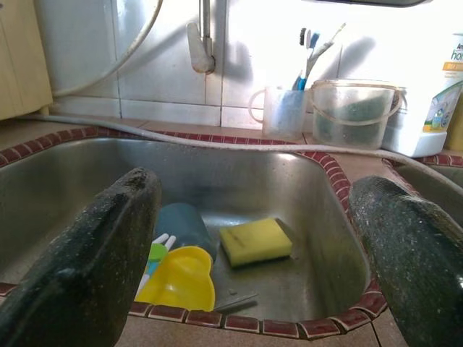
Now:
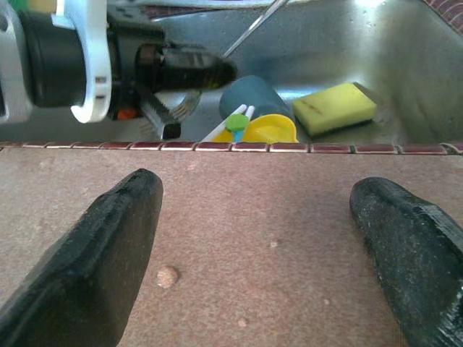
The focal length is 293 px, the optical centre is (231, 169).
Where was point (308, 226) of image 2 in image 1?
out of view
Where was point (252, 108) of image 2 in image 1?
[173, 238]
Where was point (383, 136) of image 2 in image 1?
[296, 274]
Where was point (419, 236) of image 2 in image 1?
on the gripper
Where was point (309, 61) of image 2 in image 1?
[239, 195]
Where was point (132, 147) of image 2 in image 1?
hidden
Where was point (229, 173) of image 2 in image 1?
hidden
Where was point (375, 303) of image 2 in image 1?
out of view
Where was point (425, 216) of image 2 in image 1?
on the gripper
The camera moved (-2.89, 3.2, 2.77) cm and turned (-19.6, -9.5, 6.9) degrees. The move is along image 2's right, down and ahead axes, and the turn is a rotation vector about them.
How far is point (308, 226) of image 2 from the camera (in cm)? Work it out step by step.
Match in image 1: out of view, so can't triangulate
Depth: about 10.4 cm
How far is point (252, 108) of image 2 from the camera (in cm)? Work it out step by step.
Match in image 1: (173, 238)
Lens distortion: small
With the camera's turn undone = (173, 238) rotated by (19.6, 9.5, -6.9) degrees = (226, 139)
Parallax in y = 139 - 108 = 31 px
Pixels from centre = 139 - 169 = -30 px
Depth = (focal length * move down - pixels from centre * move ahead) / parallax = (293 * 3.2 - (-30) * 2.77) / 31 = (937.6 - (-83.1)) / 31 = 1020.7 / 31 = 32.9 cm
